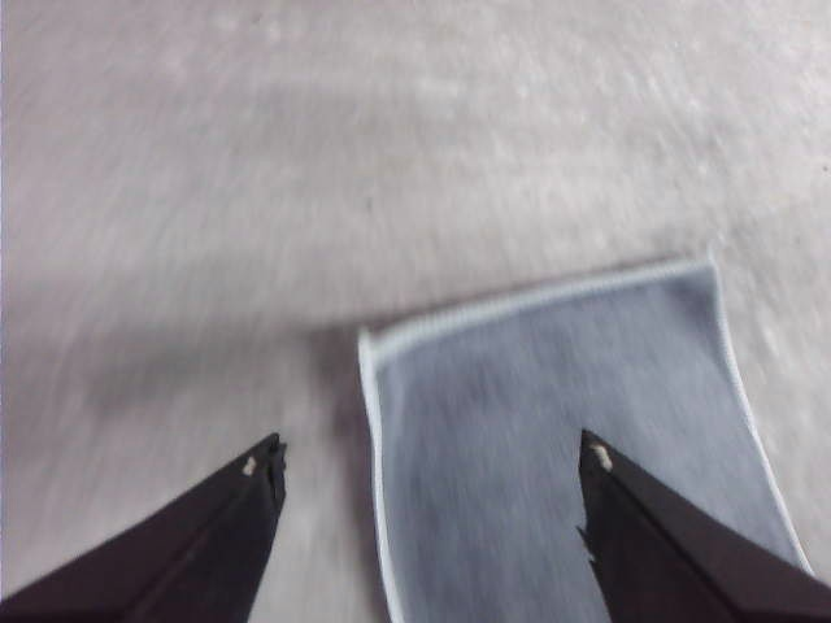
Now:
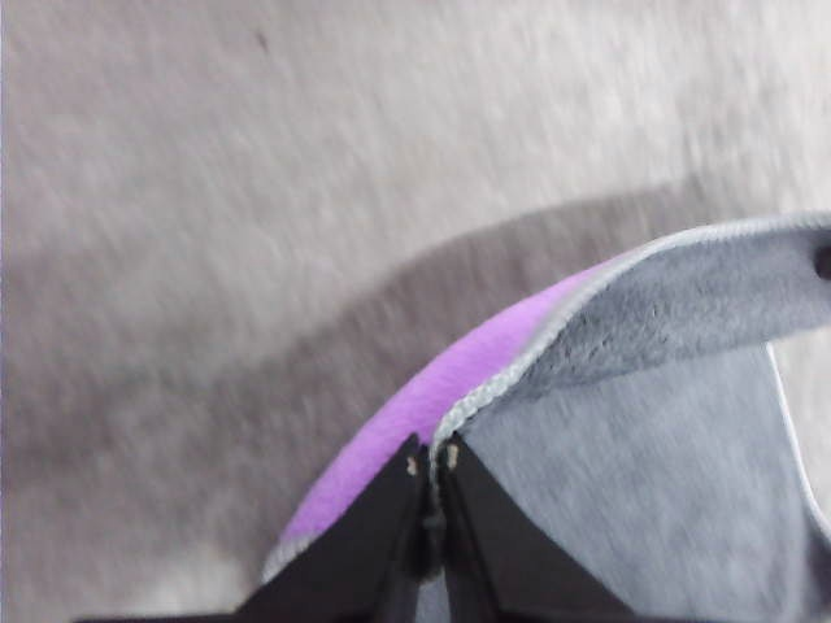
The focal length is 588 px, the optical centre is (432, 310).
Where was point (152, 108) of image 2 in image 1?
[313, 245]
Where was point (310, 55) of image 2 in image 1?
[396, 215]
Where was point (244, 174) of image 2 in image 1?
[357, 280]
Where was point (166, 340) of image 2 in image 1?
[312, 367]
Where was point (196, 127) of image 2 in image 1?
[334, 255]
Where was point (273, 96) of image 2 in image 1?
[374, 238]
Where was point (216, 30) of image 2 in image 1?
[346, 204]
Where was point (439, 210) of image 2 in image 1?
[472, 305]
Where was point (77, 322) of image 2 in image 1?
[270, 353]
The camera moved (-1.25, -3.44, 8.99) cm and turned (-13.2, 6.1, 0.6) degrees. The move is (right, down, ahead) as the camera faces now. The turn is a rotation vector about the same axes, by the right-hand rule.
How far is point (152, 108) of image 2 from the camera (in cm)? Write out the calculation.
In image 1: (313, 245)
Lens distortion: small
With the camera's turn undone = (313, 245) rotated by (13.2, -6.1, -0.6) degrees = (236, 99)
Disparity in x = 236 − 152 = 84 px
Pixels from centre = 236 − 432 = -196 px
Depth = (focal length × move right − pixels from centre × move ahead) ÷ disparity = (588 × (-1.25) − (-196) × 8.99) ÷ 84 = (-735 − (-1762.04)) ÷ 84 = 1027.04 ÷ 84 = 12.2 cm
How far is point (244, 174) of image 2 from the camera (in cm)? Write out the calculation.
In image 1: (357, 280)
Lens distortion: small
With the camera's turn undone = (357, 280) rotated by (13.2, -6.1, -0.6) degrees = (287, 139)
Disparity in x = 287 − 244 = 43 px
Pixels from centre = 287 − 432 = -145 px
Depth = (focal length × move right − pixels from centre × move ahead) ÷ disparity = (588 × (-1.25) − (-145) × 8.99) ÷ 43 = (-735 − (-1303.55)) ÷ 43 = 568.55 ÷ 43 = 13.2 cm
